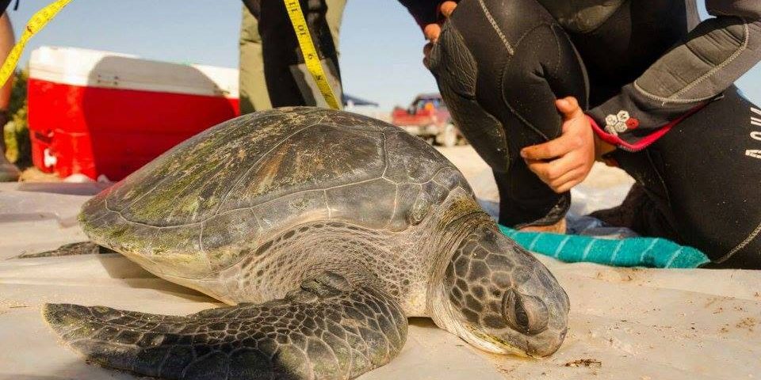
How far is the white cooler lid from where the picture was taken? 2.31m
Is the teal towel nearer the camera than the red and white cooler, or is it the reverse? The teal towel
